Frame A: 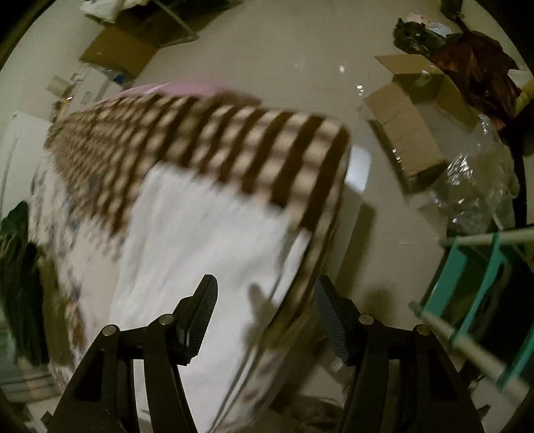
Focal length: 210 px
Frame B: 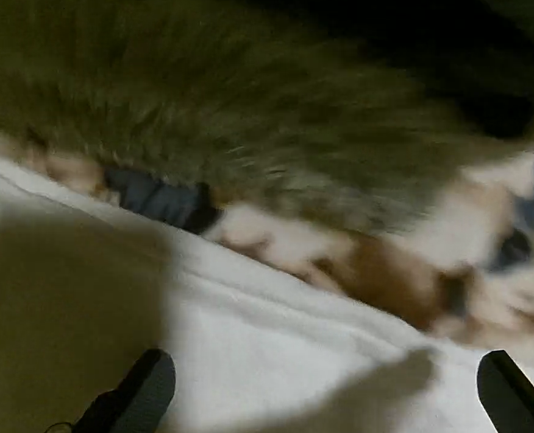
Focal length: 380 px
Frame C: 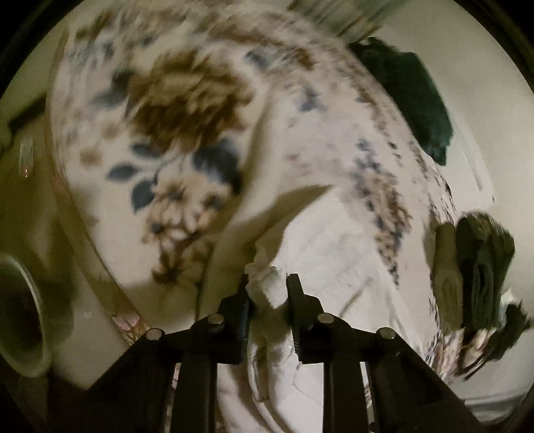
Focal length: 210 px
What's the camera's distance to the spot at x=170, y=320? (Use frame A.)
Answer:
about 7.0 centimeters
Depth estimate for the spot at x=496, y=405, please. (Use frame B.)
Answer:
about 8.1 centimeters
